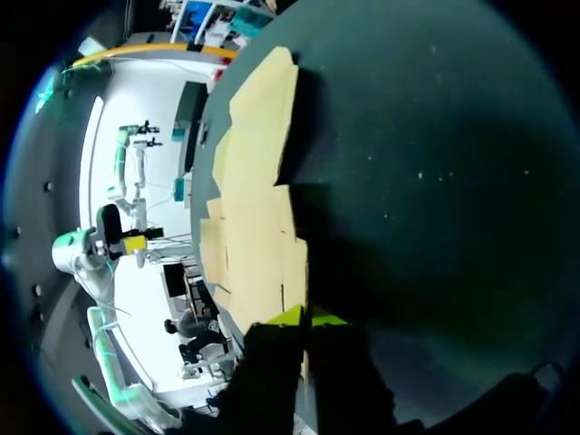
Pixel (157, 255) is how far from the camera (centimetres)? It's 143.0 cm away.
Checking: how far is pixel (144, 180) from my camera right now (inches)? Depth: 63.8 in.
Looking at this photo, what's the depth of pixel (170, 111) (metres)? It's roughly 2.006 m from the lens.
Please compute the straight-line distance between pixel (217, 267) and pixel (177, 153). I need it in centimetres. Roughly 300.6 cm.
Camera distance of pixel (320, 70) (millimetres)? 123 mm.
